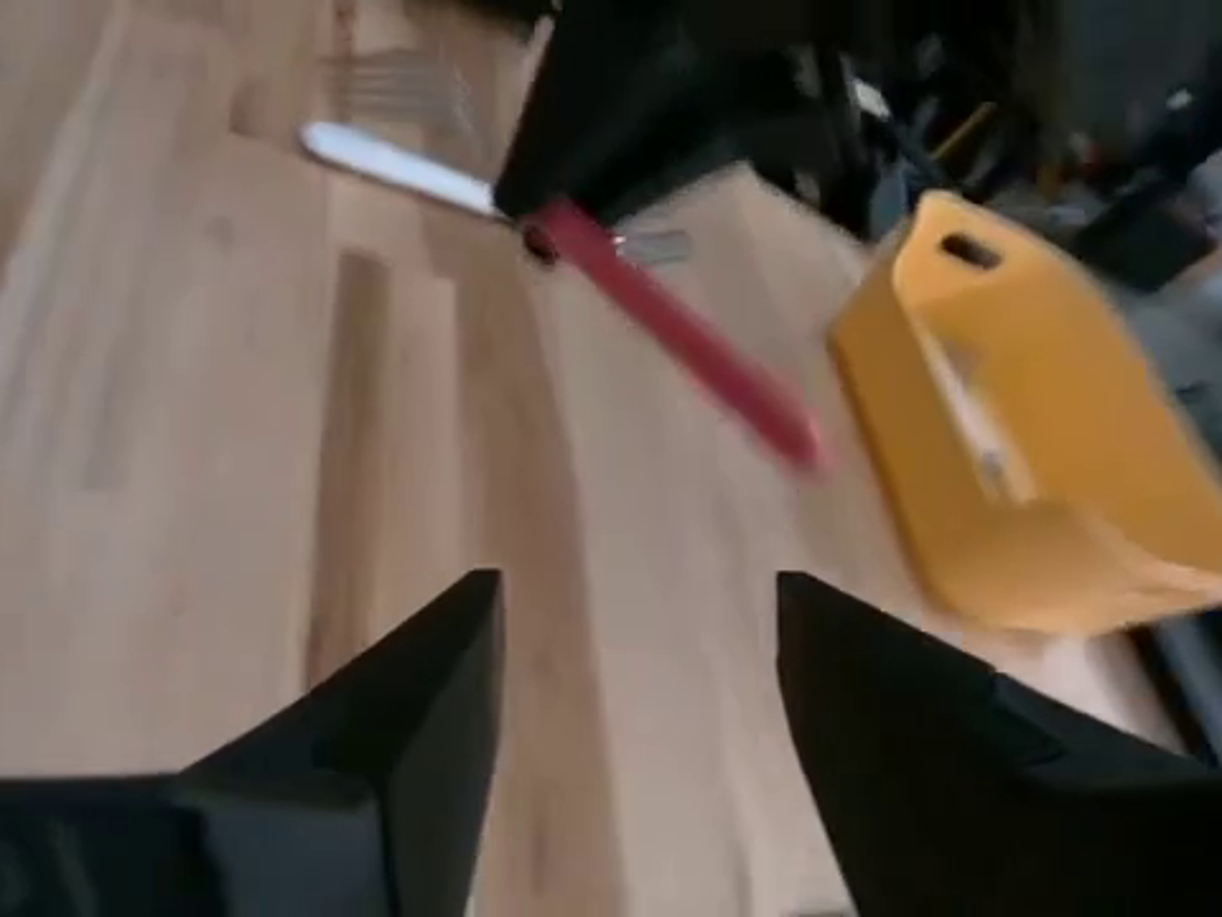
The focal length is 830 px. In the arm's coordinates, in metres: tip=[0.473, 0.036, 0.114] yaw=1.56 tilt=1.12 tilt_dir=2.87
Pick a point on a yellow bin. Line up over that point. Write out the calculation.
Yellow bin: at (1027, 436)
Where the gripper would land: (363, 833)
Gap right in the image: about 0.324 m
Gap up in the image: about 0.245 m
Image right, in the arm's axes = (cos(yaw), sin(yaw)) = (cos(1.56), sin(1.56)) = (0.011, 1.000)
Image up, in the arm's axes = (-sin(yaw), cos(yaw)) = (-1.000, 0.011)
Move = gap right * image right + gap up * image up = 0.324 * (0.011, 1.000) + 0.245 * (-1.000, 0.011) = (-0.241, 0.327) m
New position = tip + move = (0.473, 0.036) + (-0.241, 0.327) = (0.232, 0.363) m
Distance to move = sqrt((-0.241)^2 + 0.327^2) = 0.406 m
Lined up before the move (within 0.02 m)? 0.406 >= 0.02, so no
